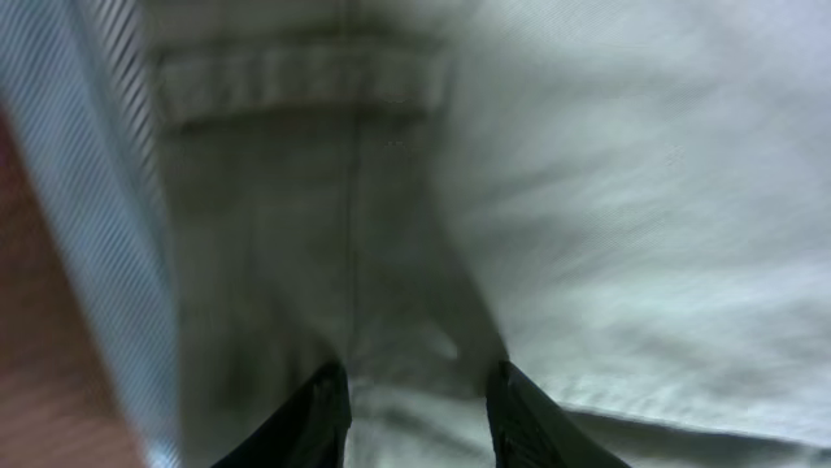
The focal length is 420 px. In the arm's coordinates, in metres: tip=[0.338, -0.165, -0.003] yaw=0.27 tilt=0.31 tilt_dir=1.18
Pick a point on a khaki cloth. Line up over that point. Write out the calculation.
Khaki cloth: at (388, 260)
Going straight down, the gripper lands at: (408, 366)
Error right in the picture ≈ -0.005 m
Error up in the picture ≈ 0.027 m
Picture right, in the arm's axes = (cos(yaw), sin(yaw)) = (cos(0.27), sin(0.27)) = (0.964, 0.267)
Picture up, in the arm's axes = (-sin(yaw), cos(yaw)) = (-0.267, 0.964)
Move = error right × picture right + error up × picture up = -0.005 × (0.964, 0.267) + 0.027 × (-0.267, 0.964) = (-0.012, 0.025) m
Target = tip + move = (0.338, -0.165) + (-0.012, 0.025) = (0.326, -0.140) m
Distance to move = √((-0.012)² + 0.025²) = 0.028 m
Lined up before the move (within 0.02 m)? 0.028 ≥ 0.02, so no
